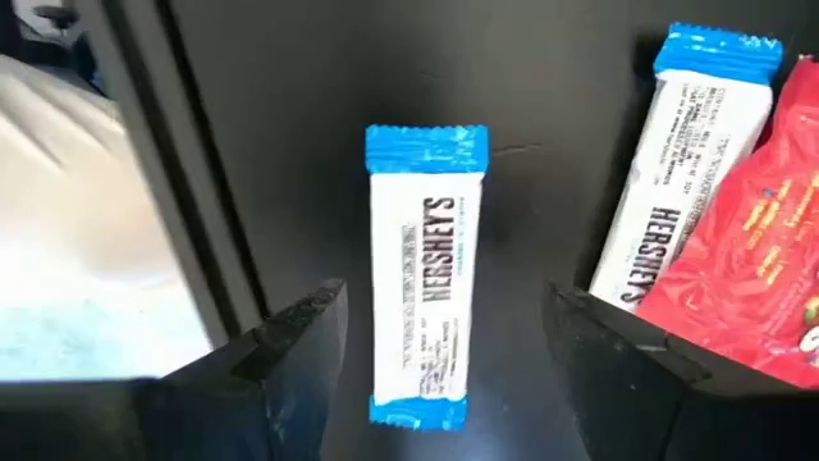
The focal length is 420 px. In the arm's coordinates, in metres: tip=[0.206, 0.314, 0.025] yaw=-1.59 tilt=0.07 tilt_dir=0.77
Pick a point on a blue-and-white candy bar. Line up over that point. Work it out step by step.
Blue-and-white candy bar: pixel (425, 272)
Where the gripper would land: (446, 289)
Gap right in the picture ≈ -0.006 m
Gap up in the picture ≈ 0.006 m
Picture right, in the arm's axes = (cos(yaw), sin(yaw)) = (cos(-1.59), sin(-1.59)) = (-0.019, -1.000)
Picture up, in the arm's axes = (-sin(yaw), cos(yaw)) = (1.000, -0.019)
Move = gap right · picture right + gap up · picture up = -0.006 · (-0.019, -1.000) + 0.006 · (1.000, -0.019) = (0.006, 0.006) m
Target = tip + move = (0.206, 0.314) + (0.006, 0.006) = (0.212, 0.320) m
Length of the move = √(0.006² + 0.006²) = 0.008 m
Lined up before moving (within 0.02 m)? 0.008 < 0.02, so yes
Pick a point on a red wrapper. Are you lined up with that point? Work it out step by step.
Red wrapper: pixel (755, 256)
Where the gripper would land: (446, 289)
Gap right in the picture ≈ 0.088 m
Gap up in the picture ≈ 0.009 m
Picture right, in the arm's axes = (cos(yaw), sin(yaw)) = (cos(-1.59), sin(-1.59)) = (-0.019, -1.000)
Picture up, in the arm's axes = (-sin(yaw), cos(yaw)) = (1.000, -0.019)
Move = gap right · picture right + gap up · picture up = 0.088 · (-0.019, -1.000) + 0.009 · (1.000, -0.019) = (0.007, -0.088) m
Target = tip + move = (0.206, 0.314) + (0.007, -0.088) = (0.213, 0.226) m
Length of the move = √(0.007² + (-0.088)²) = 0.088 m
Lined up (within 0.02 m)? 0.088 ≥ 0.02, so no
